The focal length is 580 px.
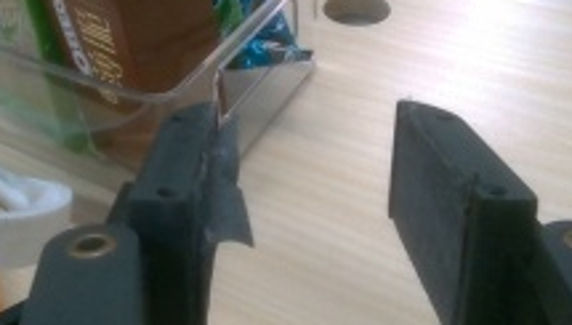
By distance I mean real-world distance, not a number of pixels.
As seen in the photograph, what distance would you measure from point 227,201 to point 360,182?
0.22 m

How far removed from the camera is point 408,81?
14.34 inches

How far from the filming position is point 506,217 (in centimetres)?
7.3

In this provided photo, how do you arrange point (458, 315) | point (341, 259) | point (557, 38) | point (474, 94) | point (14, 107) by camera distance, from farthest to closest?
1. point (557, 38)
2. point (474, 94)
3. point (14, 107)
4. point (341, 259)
5. point (458, 315)

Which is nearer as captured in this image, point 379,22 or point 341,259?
point 341,259

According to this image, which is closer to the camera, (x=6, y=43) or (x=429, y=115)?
(x=429, y=115)

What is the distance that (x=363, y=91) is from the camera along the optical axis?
35.8 cm

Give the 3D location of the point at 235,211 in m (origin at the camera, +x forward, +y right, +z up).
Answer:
(0.088, -0.008, -0.007)

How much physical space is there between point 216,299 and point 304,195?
72mm

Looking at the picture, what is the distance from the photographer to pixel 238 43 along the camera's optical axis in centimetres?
26.3

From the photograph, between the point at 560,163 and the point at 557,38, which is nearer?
the point at 560,163

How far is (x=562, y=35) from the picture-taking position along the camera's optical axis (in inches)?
15.55

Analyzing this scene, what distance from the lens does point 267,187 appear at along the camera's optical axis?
30.1 cm

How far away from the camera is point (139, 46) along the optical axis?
0.23m

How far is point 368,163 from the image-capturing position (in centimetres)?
31.2

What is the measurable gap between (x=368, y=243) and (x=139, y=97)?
12.4 cm

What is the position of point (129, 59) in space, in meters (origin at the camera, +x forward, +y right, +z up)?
(0.230, -0.064, 0.042)

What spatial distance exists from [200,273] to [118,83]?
0.19m

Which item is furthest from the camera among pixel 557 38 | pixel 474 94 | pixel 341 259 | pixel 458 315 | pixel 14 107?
pixel 557 38

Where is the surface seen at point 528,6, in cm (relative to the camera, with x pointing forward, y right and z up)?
(42.6, 17.7, 11.5)

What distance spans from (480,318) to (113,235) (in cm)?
4.8

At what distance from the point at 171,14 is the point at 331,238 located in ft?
0.41

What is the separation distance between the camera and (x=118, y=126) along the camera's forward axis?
0.26 m
